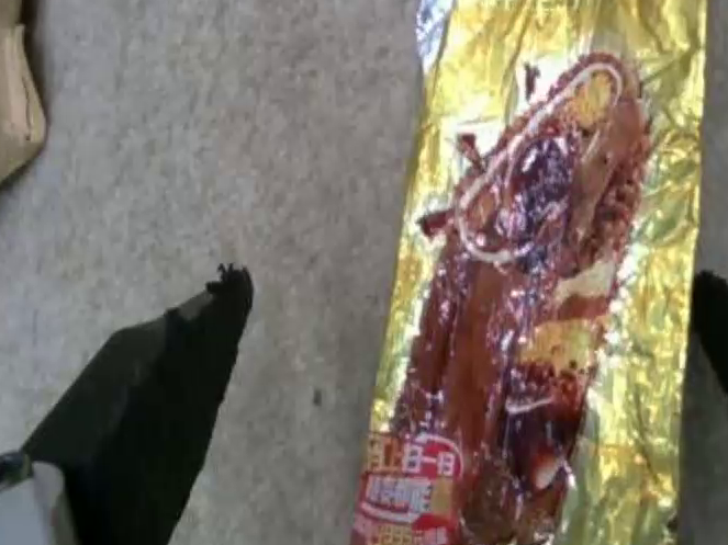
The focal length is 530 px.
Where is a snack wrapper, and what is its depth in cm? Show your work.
Pixel: (516, 510)
Edges: (399, 256), (690, 276)
Apparent span = √((690 − 399)² + (276 − 256)²) = 292 px
Real span ≈ 6.4 cm
Distance = focal length × real span / apparent span = 530 × 6.4 / 292 = 11.6 cm
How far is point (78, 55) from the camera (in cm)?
20.1
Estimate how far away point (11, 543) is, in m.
0.063
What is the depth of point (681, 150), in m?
0.108
